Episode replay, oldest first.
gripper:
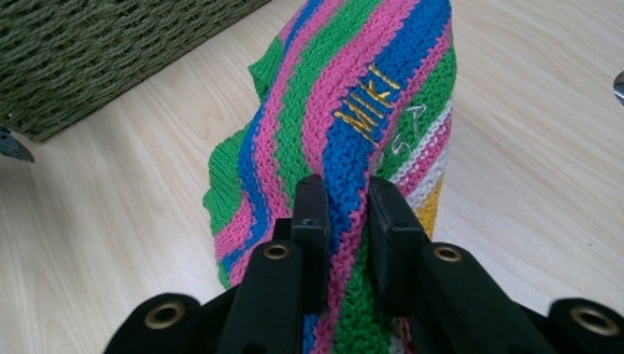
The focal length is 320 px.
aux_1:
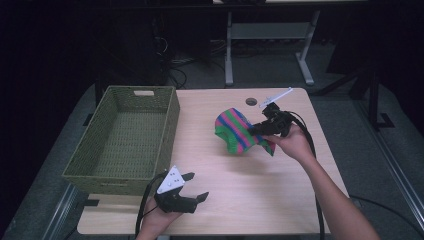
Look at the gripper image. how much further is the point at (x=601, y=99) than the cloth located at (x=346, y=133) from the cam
0.135 m
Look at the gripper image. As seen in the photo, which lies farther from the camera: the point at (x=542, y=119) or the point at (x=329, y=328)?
the point at (x=542, y=119)
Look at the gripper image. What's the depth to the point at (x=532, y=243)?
0.202 m
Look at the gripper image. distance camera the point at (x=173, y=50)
0.314 m
